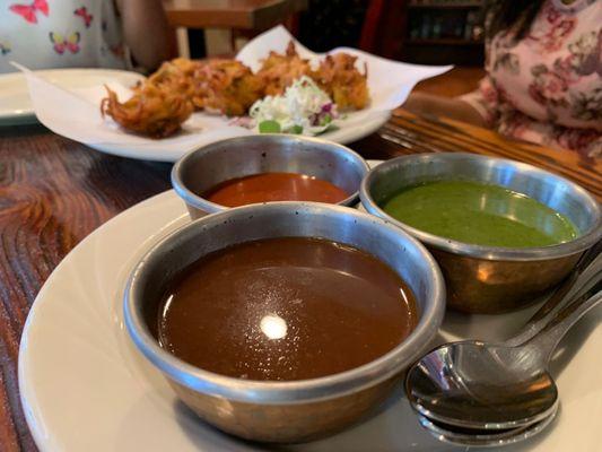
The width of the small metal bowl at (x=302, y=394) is 8.6 centimetres.
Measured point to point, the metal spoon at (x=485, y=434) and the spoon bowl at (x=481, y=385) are 1.8 centimetres apart.
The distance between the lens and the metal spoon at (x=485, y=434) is 21.8 centimetres.
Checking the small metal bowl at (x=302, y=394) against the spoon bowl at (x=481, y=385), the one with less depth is the small metal bowl.
